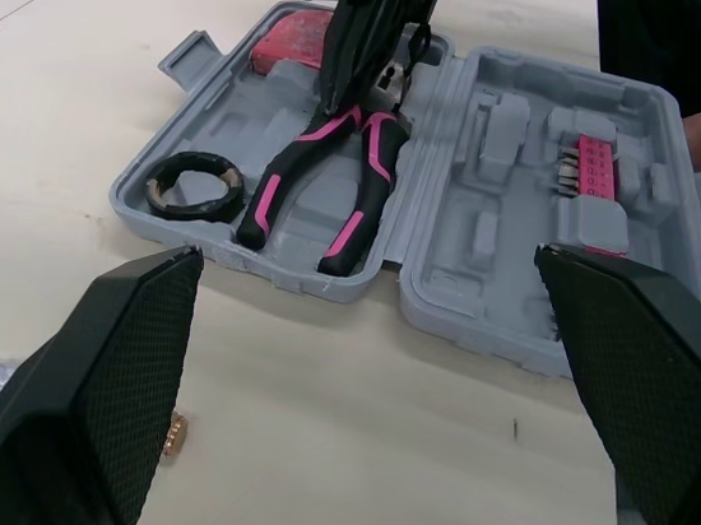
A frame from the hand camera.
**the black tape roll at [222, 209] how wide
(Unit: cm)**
4.2 centimeters.

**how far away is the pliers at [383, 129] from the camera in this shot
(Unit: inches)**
9.8 inches.

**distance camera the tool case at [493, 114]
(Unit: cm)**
26.5 centimeters.

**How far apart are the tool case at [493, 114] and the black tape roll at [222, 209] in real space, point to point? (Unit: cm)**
15.2 centimeters.

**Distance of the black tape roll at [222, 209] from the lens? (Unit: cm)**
21.4 centimeters.

